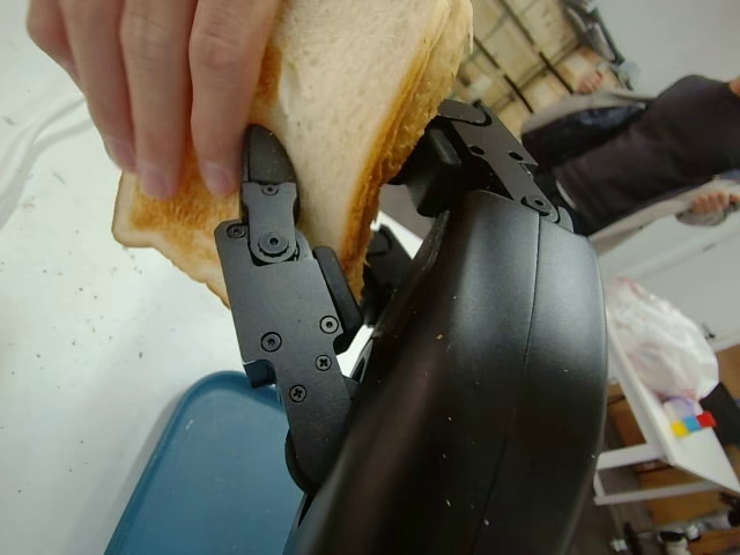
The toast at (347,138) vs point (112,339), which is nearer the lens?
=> the toast at (347,138)
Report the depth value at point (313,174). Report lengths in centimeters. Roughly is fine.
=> around 10 cm
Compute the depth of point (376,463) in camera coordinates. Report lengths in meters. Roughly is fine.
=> around 0.05 m
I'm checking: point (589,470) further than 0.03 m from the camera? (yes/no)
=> yes
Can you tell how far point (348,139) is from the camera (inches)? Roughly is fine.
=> around 4 in
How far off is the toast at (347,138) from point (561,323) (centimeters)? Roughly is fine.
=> around 7 cm
